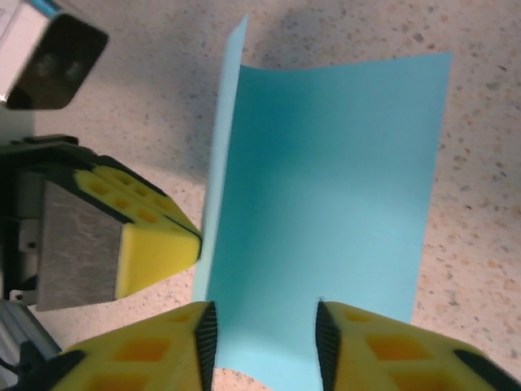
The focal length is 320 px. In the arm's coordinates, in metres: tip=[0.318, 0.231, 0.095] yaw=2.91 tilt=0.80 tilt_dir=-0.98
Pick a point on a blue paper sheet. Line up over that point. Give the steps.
Blue paper sheet: at (315, 212)
Spot straight below the gripper: (369, 272)
Offset right in the picture ≈ -0.030 m
Offset up in the picture ≈ 0.031 m
Picture right, in the arm's axes = (cos(yaw), sin(yaw)) = (cos(2.91), sin(2.91)) = (-0.973, 0.230)
Picture up, in the arm's axes = (-sin(yaw), cos(yaw)) = (-0.230, -0.973)
Move = offset right × picture right + offset up × picture up = -0.030 × (-0.973, 0.230) + 0.031 × (-0.230, -0.973) = (0.022, -0.037) m
New position = tip + move = (0.318, 0.231) + (0.022, -0.037) = (0.340, 0.194) m
Length of the move = √(0.022² + (-0.037)²) = 0.043 m
Already lined up (within 0.02 m)? 0.043 ≥ 0.02, so no
